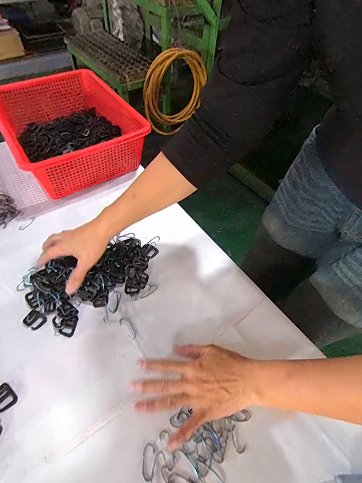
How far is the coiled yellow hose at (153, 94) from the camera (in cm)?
130.4
